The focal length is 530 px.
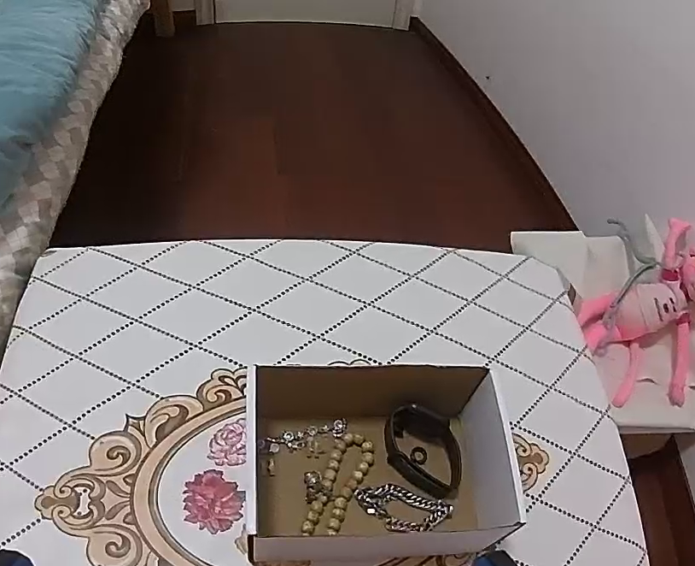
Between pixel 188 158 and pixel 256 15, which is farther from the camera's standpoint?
pixel 256 15

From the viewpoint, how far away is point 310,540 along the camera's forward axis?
283mm

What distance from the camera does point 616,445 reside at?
0.436m

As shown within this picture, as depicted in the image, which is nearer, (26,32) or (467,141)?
(26,32)

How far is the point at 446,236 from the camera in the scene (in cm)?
128.9

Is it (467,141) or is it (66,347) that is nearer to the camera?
(66,347)

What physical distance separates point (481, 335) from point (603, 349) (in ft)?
1.657

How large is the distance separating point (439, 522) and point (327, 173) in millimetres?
1128

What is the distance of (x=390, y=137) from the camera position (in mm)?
1559

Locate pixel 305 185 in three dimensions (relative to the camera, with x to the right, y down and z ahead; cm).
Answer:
(-10.1, -25.3, 133.5)

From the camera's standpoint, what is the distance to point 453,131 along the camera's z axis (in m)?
1.660

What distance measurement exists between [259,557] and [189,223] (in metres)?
0.985

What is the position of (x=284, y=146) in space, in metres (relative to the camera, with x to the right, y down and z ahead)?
(-0.163, -0.388, 1.444)

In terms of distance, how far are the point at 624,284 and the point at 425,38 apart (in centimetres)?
161.8

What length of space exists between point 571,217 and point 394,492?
1.139 meters

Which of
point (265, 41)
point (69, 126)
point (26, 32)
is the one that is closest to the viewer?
point (26, 32)

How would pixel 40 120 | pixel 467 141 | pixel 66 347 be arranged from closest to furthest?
pixel 66 347, pixel 40 120, pixel 467 141

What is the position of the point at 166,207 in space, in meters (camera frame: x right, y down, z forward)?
(-0.425, -0.195, 1.213)

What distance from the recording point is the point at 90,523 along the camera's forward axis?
0.315 metres

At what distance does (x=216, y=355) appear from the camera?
430 mm

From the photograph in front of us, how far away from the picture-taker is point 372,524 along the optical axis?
35.2 centimetres

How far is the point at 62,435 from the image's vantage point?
1.171 feet

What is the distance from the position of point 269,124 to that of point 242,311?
1.174 m
